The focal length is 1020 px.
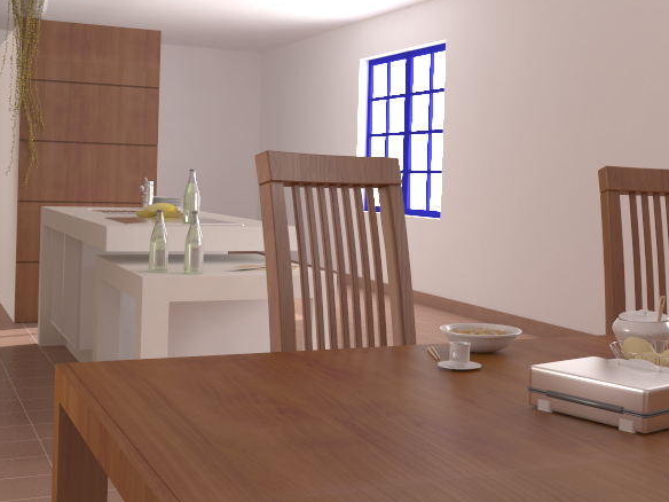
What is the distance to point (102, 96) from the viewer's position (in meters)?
7.00

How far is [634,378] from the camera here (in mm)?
1180

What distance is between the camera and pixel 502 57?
7156 millimetres

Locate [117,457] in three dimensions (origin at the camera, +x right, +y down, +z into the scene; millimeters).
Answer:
(-218, 208, 1065)

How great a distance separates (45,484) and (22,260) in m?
3.71

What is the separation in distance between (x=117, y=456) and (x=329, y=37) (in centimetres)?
948

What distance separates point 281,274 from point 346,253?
8036mm

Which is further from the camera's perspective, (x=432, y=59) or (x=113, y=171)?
(x=432, y=59)

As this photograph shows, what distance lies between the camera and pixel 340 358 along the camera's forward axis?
1.59 metres

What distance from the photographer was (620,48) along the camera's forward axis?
233 inches

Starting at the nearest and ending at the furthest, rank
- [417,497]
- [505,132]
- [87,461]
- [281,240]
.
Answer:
1. [417,497]
2. [87,461]
3. [281,240]
4. [505,132]

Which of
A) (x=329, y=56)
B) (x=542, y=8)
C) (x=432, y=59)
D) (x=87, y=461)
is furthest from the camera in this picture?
(x=329, y=56)

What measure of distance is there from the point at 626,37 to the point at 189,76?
7.05 meters

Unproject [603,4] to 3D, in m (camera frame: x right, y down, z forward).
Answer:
(1.65, -1.52, 6.06)

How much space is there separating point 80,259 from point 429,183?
401 cm

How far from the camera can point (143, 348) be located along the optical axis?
369cm

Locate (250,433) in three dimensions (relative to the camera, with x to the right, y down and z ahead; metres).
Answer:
(-0.09, 0.20, 1.12)

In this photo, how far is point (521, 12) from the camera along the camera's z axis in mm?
6912

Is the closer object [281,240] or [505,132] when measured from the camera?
[281,240]

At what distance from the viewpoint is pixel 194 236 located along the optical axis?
381 centimetres

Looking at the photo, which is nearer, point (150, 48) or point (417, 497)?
point (417, 497)

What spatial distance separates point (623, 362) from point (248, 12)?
27.4 feet

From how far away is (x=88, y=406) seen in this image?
4.07 ft
